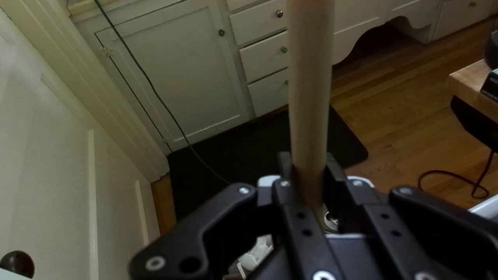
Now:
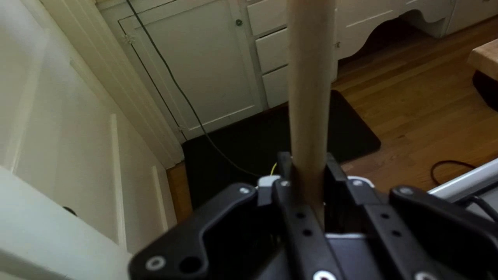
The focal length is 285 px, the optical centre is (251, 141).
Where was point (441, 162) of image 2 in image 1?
[428, 172]
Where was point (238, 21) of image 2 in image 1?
[220, 32]
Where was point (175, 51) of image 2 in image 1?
[156, 62]
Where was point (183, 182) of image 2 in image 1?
[168, 195]
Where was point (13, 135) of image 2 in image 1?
out of view
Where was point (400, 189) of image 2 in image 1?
on the gripper
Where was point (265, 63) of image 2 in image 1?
[251, 73]
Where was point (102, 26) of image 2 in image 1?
[76, 40]
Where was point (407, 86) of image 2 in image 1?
[395, 93]
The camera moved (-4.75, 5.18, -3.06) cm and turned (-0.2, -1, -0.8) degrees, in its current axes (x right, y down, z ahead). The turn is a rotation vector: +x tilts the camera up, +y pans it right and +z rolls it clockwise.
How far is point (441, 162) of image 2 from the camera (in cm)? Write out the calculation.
Same point in image 1: (428, 172)
Lens distortion: small
Corrected for the turn = (428, 172) rotated by (0.2, 1, 0.8) degrees = (434, 174)
Parallax in y = 174 − 162 = 12 px
Pixels from centre = 174 − 141 = 33 px
Depth = (focal length × move down − pixels from centre × move ahead) / parallax = (285 × 5.18 − 33 × (-3.06)) / 12 = (1476.3 − (-100.98)) / 12 = 1577.28 / 12 = 131.4 cm
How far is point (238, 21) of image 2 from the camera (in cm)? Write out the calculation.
Same point in image 1: (220, 32)
Lens distortion: small
Corrected for the turn = (220, 32) rotated by (0.2, 1, 0.8) degrees = (227, 31)
Parallax in x = 227 − 238 = -11 px
Pixels from centre = 227 − 251 = -24 px
Depth = (focal length × move right − pixels from centre × move ahead) / parallax = (285 × (-4.75) − (-24) × (-3.06)) / (-11) = (-1353.75 − 73.44) / (-11) = -1427.19 / (-11) = 129.7 cm
